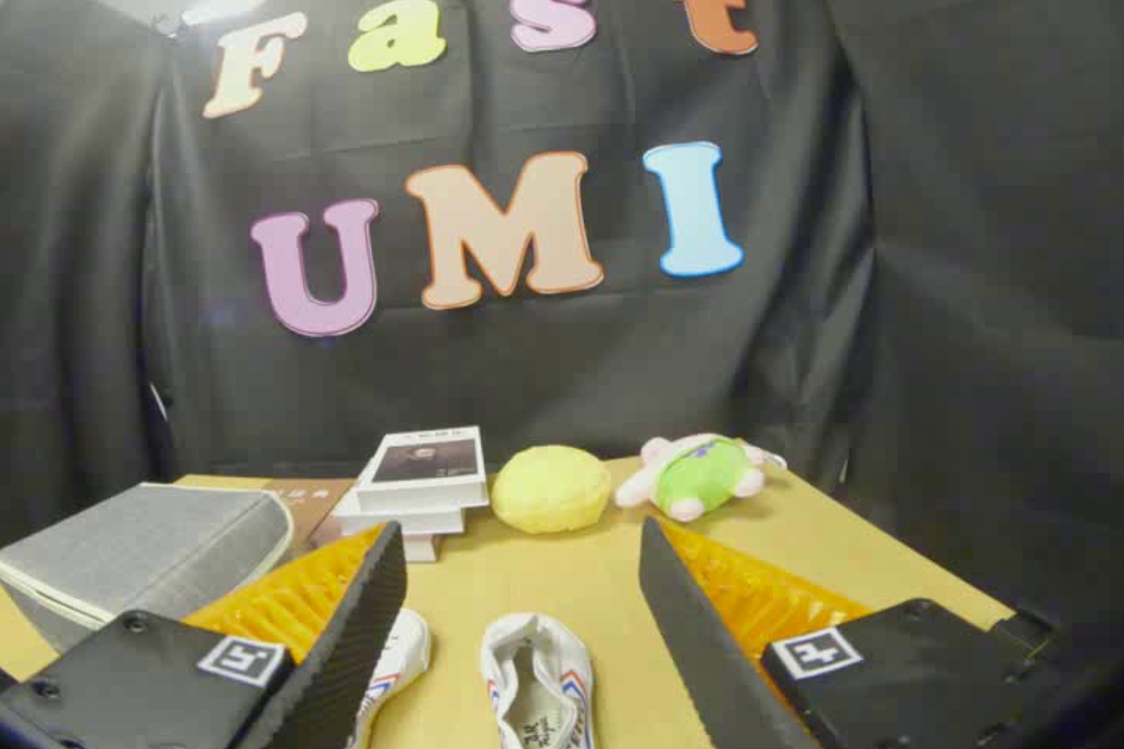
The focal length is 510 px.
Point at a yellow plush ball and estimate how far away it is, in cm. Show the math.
Location: (554, 487)
Edges: (492, 493), (609, 484)
Span in the image = √((609 − 492)² + (493 − 484)²) = 117 px
Actual span ≈ 16.1 cm
Distance = focal length × actual span ÷ span in the image = 510 × 16.1 ÷ 117 = 70.2 cm
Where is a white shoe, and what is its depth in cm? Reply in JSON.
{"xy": [533, 659], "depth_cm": 34.6}
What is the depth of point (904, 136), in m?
0.836
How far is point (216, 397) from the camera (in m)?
1.078
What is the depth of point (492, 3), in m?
1.041
